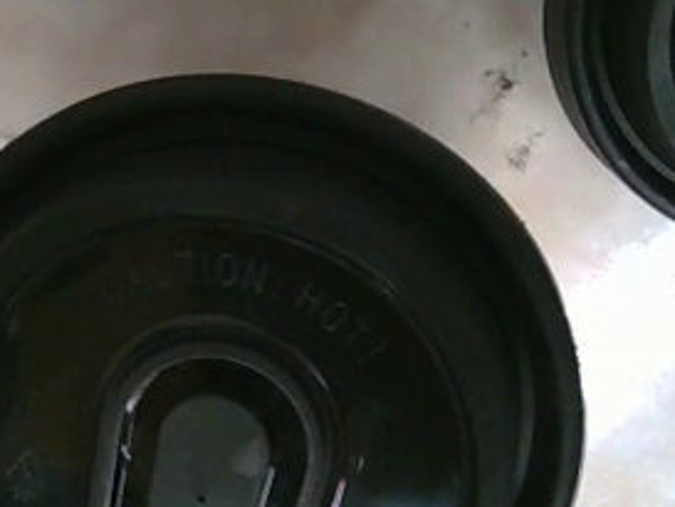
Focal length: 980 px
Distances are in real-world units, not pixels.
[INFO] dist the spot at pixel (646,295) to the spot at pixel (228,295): 6 inches.
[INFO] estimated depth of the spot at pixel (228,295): 4 inches.
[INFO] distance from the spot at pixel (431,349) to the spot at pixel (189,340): 1 inch.
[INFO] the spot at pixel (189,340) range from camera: 4 inches.
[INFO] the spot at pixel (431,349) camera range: 4 inches.
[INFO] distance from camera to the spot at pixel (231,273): 4 inches.
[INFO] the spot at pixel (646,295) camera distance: 9 inches.
